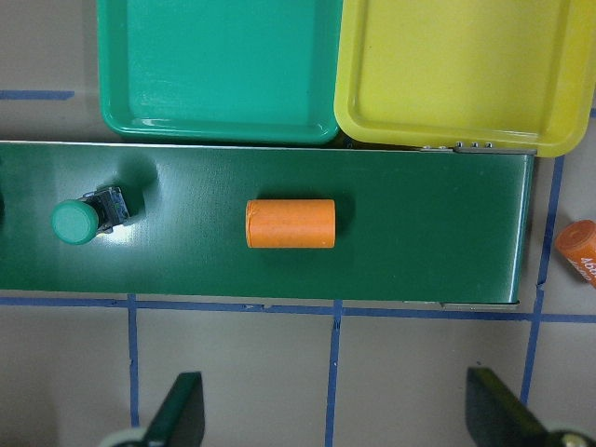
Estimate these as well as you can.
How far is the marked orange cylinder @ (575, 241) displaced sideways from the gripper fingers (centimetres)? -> For the fingers to line up with the marked orange cylinder @ (575, 241), the hand should shift 29.0 cm to the right.
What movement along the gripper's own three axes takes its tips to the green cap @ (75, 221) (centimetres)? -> Relative to the jaws and in their own frame, the green cap @ (75, 221) is 20.6 cm to the left, 3.6 cm up and 21.8 cm forward.
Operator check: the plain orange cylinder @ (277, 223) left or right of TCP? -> The plain orange cylinder @ (277, 223) is positioned to the gripper's left.
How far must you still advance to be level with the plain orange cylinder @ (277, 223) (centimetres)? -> The approach-axis offset between the TCP and the plain orange cylinder @ (277, 223) is 22.8 cm.
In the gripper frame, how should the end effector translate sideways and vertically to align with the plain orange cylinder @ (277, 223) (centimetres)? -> The alignment correction needed for the plain orange cylinder @ (277, 223) in gripper coordinates is 3.2 cm to the left and 3.2 cm up.
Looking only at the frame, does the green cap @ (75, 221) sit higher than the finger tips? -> Yes.
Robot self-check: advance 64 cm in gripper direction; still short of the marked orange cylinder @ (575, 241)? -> no
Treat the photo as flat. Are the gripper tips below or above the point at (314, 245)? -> In the photo, the gripper tips are below the point at (314, 245).
